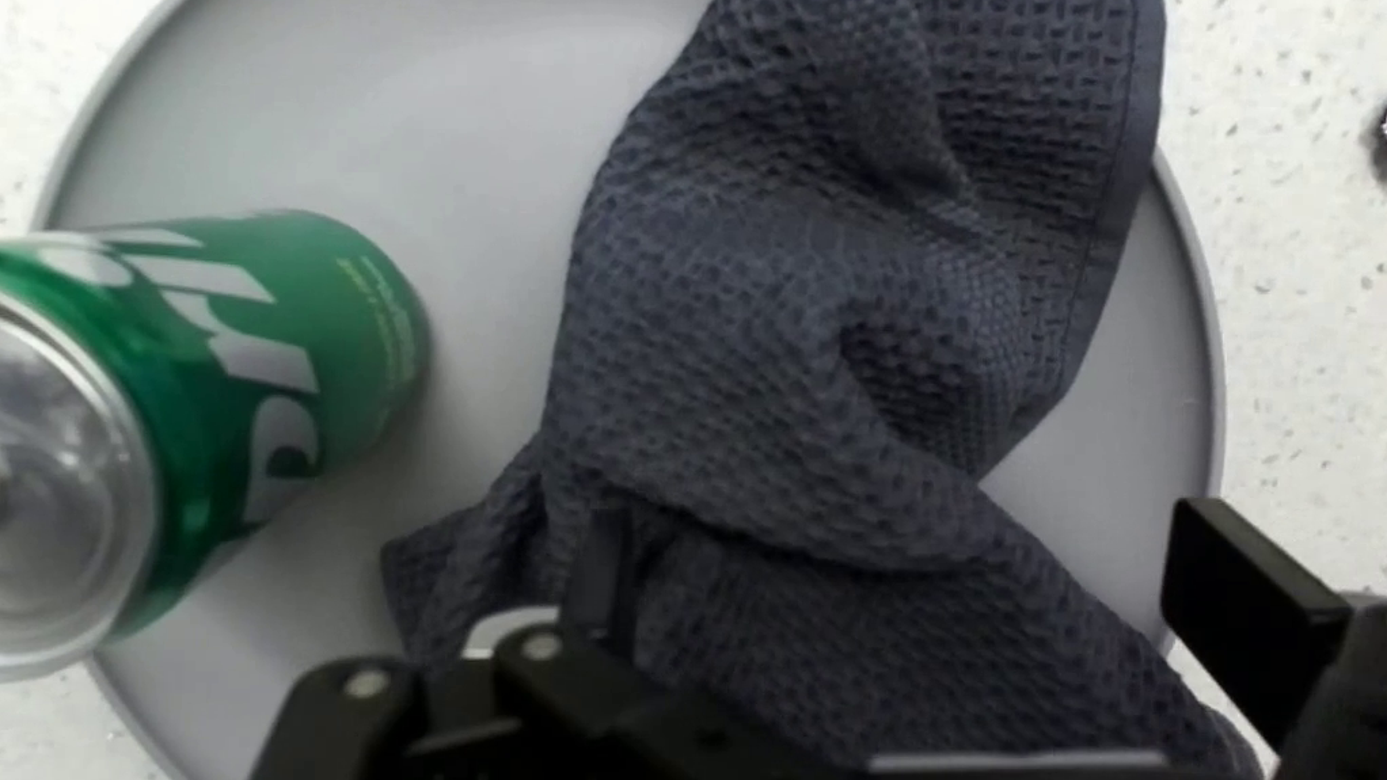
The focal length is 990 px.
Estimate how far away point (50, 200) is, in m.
0.199
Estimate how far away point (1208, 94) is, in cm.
21.4
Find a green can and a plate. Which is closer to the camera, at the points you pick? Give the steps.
Green can: pixel (190, 388), depth ≈ 12.9 cm
Plate: pixel (448, 91), depth ≈ 20.8 cm
Depths: 12.9 < 20.8
Closer to the camera: green can
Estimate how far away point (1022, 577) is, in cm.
19.4
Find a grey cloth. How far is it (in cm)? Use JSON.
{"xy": [734, 308], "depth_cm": 18.4}
